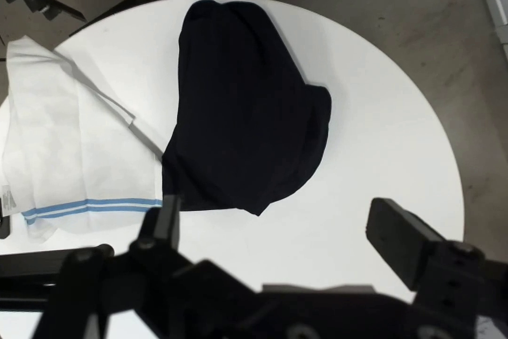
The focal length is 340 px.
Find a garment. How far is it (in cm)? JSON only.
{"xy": [243, 153], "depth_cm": 50.7}
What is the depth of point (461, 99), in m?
1.29
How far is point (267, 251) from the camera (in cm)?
63.0
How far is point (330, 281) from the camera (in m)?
0.65
